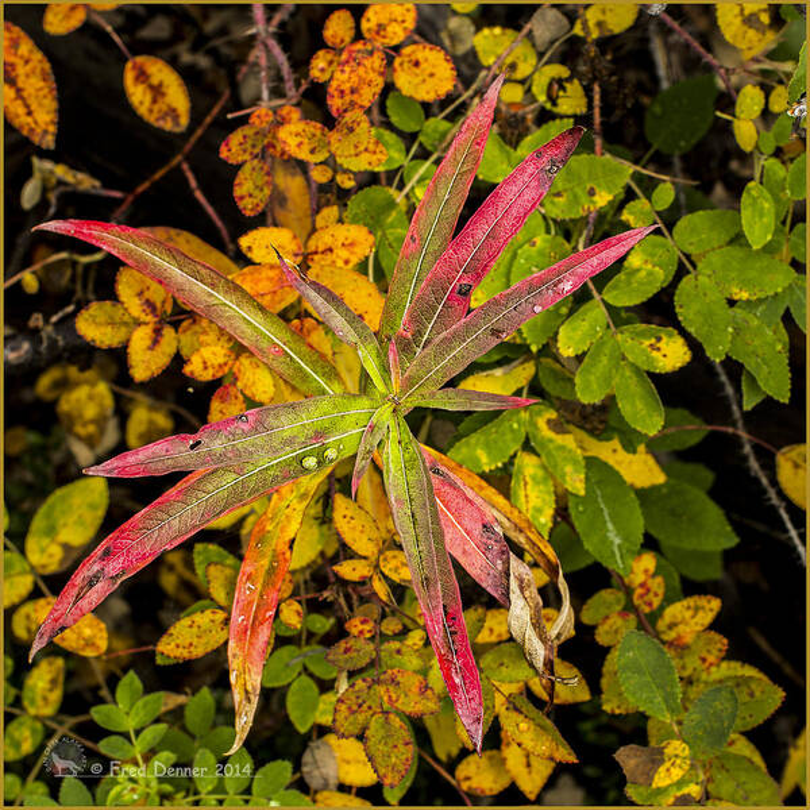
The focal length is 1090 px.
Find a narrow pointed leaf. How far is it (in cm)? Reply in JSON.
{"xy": [432, 571], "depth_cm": 26.6}
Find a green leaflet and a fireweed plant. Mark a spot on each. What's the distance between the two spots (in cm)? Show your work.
Green leaflet: pixel (608, 516), depth ≈ 32.9 cm
Fireweed plant: pixel (361, 423), depth ≈ 28.1 cm
Gap across the image ≈ 7.8 cm
Depth gap = 32.9 − 28.1 = 4.8 cm
Total distance = √(gap across the image² + depth gap²) = √(7.8² + 4.8²) = 9.2 cm
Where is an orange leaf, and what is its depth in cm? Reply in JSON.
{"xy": [357, 78], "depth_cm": 32.3}
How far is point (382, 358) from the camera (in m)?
0.285
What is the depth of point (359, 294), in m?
0.313
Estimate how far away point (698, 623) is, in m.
0.343
